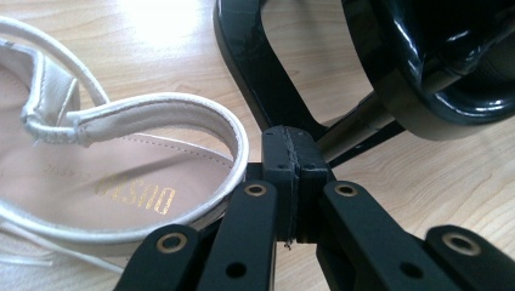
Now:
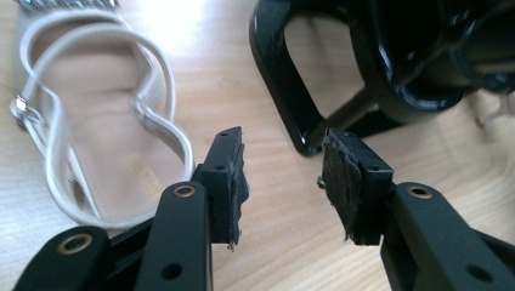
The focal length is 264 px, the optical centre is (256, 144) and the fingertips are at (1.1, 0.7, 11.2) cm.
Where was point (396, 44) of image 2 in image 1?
[429, 18]
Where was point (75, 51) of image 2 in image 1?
out of view
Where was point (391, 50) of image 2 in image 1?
[420, 29]
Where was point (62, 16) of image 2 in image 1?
out of view
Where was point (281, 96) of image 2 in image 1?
[259, 103]
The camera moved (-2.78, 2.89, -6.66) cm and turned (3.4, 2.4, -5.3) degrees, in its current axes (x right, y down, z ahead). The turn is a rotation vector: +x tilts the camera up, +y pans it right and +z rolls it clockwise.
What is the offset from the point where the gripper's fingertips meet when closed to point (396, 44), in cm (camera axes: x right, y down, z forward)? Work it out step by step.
Match in image 1: (429, 18)
Lens distortion: small
With the camera's turn undone = (429, 18) rotated by (-3.4, -2.4, 5.3) degrees = (419, 55)
Shift in x = 419 - 396 = 23 px
Pixels from centre = 419 - 256 = 163 px
Depth = (focal length * move right - pixels from centre * move ahead) / shift = (264 * (-2.78) - 163 * (-6.66)) / 23 = (-733.92 - (-1085.58)) / 23 = 351.66 / 23 = 15.3 cm
Right of the camera = (x - centre x) * depth / focal length = (396 - 256) * 15.3 / 264 = 8.1 cm
Down from the camera = (y - centre y) * depth / focal length = (44 - 144) * 15.3 / 264 = -5.8 cm
Offset = (right, down, depth) - fingertips = (8.1, -5.8, 15.3) - (1.1, 0.7, 11.2) = (7.0, -6.5, 4.1) cm
Between the fingers? no
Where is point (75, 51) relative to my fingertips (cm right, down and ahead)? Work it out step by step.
Match in image 1: out of view, so can't triangulate
Depth: about 18.6 cm
Right of the camera: about -12.9 cm
Down from the camera: about -6.7 cm
Offset = (right, down, depth) - fingertips = (-12.9, -6.7, 18.6) - (1.1, 0.7, 11.2) = (-14.0, -7.4, 7.4) cm
Between the fingers? no
